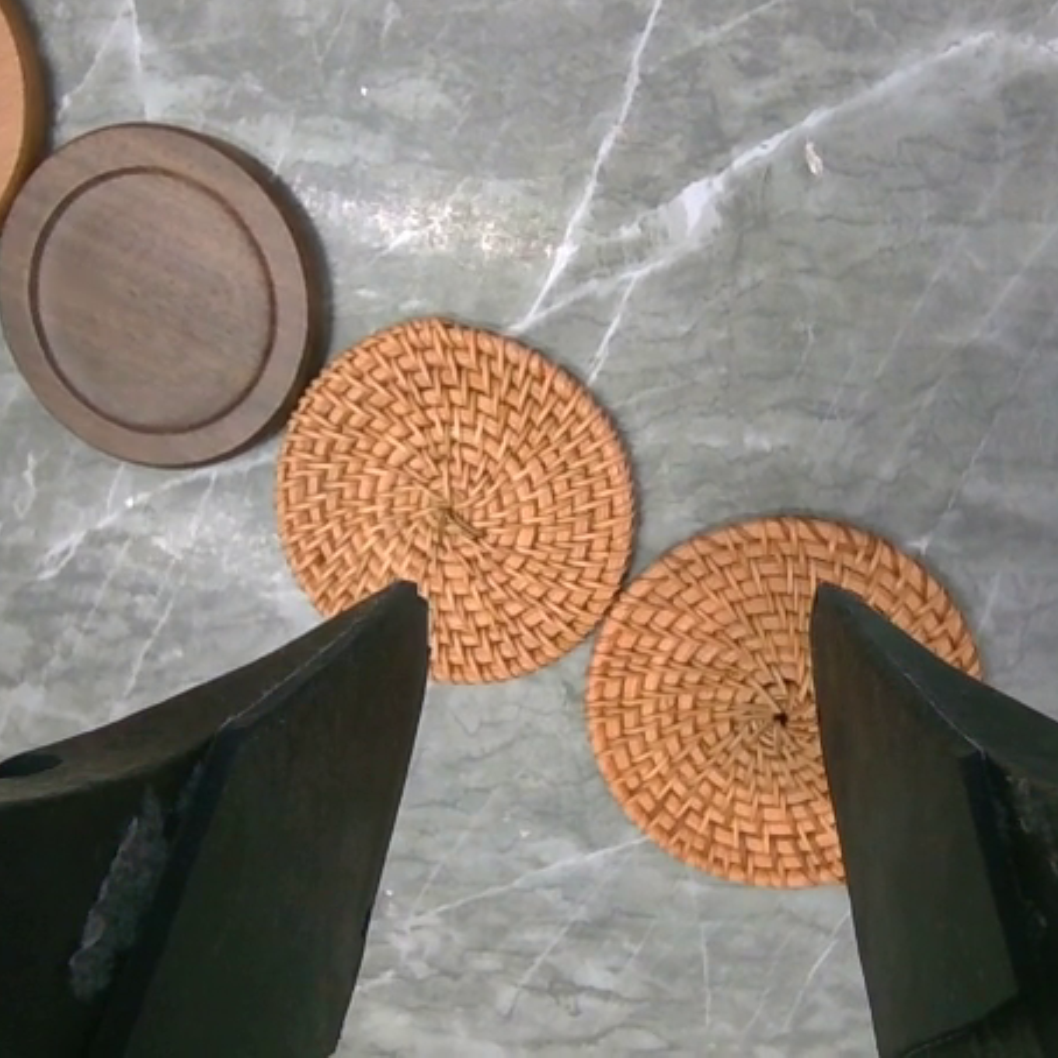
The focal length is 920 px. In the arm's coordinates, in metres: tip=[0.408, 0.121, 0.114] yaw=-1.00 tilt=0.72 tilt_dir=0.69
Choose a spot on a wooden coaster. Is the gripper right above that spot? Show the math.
Wooden coaster: at (157, 278)
Where the gripper would land: (671, 505)
Offset right in the picture ≈ -0.136 m
Offset up in the picture ≈ 0.060 m
Picture right, in the arm's axes = (cos(yaw), sin(yaw)) = (cos(-1.00), sin(-1.00)) = (0.540, -0.841)
Picture up, in the arm's axes = (-sin(yaw), cos(yaw)) = (0.841, 0.540)
Move = offset right × picture right + offset up × picture up = -0.136 × (0.540, -0.841) + 0.060 × (0.841, 0.540) = (-0.023, 0.147) m
Goal = tip + move = (0.408, 0.121) + (-0.023, 0.147) = (0.385, 0.268) m
Distance to move = √((-0.023)² + 0.147²) = 0.149 m
Lined up (within 0.02 m)? 0.149 ≥ 0.02, so no
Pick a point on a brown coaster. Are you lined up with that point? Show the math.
Brown coaster: at (702, 714)
Where the gripper would land: (671, 505)
Offset right in the picture ≈ 0.009 m
Offset up in the picture ≈ -0.057 m
Picture right, in the arm's axes = (cos(yaw), sin(yaw)) = (cos(-1.00), sin(-1.00)) = (0.540, -0.841)
Picture up, in the arm's axes = (-sin(yaw), cos(yaw)) = (0.841, 0.540)
Move = offset right × picture right + offset up × picture up = 0.009 × (0.540, -0.841) + (-0.057) × (0.841, 0.540) = (-0.043, -0.038) m
Goal = tip + move = (0.408, 0.121) + (-0.043, -0.038) = (0.365, 0.083) m
Distance to move = √((-0.043)² + (-0.038)²) = 0.057 m
Lined up (within 0.02 m)? 0.057 ≥ 0.02, so no
